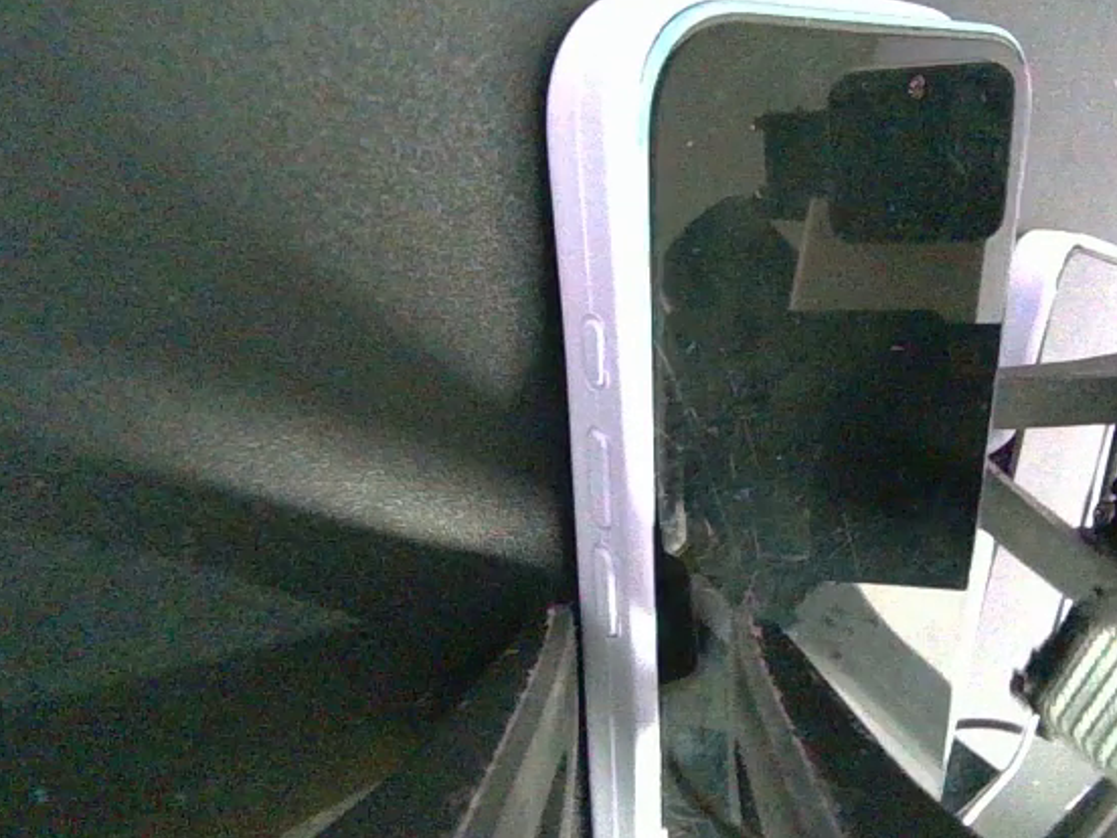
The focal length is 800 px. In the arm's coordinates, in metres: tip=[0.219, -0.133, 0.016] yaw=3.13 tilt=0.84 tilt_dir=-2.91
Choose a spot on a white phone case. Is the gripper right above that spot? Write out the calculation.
White phone case: at (618, 45)
Spot straight below the gripper: (650, 661)
Offset right in the image ~ -0.006 m
Offset up in the image ~ 0.068 m
Image right, in the arm's axes = (cos(yaw), sin(yaw)) = (cos(3.13), sin(3.13)) = (-1.000, 0.012)
Image up, in the arm's axes = (-sin(yaw), cos(yaw)) = (-0.012, -1.000)
Move = offset right * image right + offset up * image up = -0.006 * (-1.000, 0.012) + 0.068 * (-0.012, -1.000) = (0.005, -0.068) m
Goal = tip + move = (0.219, -0.133) + (0.005, -0.068) = (0.224, -0.201) m
Distance to move = sqrt(0.005**2 + (-0.068)**2) = 0.068 m
Lined up (within 0.02 m)? 0.068 >= 0.02, so no
